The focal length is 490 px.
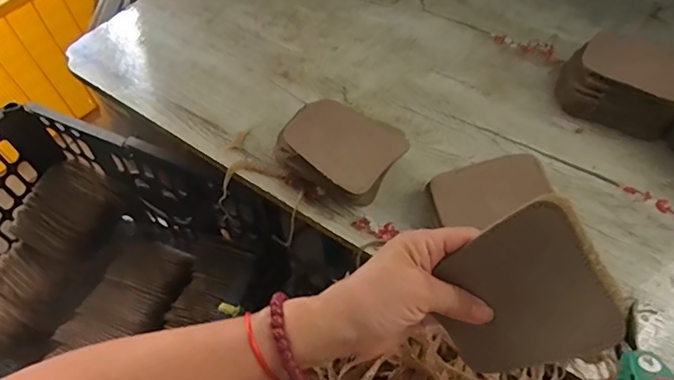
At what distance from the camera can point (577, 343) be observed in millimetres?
282

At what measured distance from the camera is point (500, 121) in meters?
0.58

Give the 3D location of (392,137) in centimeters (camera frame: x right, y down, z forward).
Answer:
(5.8, -5.5, 50.8)

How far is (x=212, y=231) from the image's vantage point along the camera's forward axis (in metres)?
0.81

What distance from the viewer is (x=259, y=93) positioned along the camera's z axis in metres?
0.62

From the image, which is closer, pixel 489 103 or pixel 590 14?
pixel 489 103

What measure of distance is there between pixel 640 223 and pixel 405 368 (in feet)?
0.98

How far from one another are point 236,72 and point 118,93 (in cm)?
15.1

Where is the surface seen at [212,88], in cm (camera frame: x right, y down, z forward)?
(-16.0, -13.0, 62.1)

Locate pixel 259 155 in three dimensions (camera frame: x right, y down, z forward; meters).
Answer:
(-0.089, -0.040, 0.556)

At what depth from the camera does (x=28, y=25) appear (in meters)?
1.08

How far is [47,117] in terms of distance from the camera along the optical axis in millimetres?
741

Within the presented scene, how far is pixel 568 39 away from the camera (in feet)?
2.17

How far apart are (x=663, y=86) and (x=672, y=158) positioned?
83 mm

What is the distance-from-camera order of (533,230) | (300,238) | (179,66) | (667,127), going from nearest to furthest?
(533,230)
(667,127)
(179,66)
(300,238)

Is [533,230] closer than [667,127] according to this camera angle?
Yes

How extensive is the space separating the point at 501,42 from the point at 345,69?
219 millimetres

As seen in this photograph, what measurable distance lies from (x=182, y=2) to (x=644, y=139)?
0.65 m

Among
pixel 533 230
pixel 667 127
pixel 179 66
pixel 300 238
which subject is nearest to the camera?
pixel 533 230

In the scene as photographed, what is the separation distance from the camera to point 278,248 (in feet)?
2.34

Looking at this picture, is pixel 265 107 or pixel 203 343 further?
pixel 265 107

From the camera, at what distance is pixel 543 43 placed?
659 millimetres

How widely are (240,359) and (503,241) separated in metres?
0.18
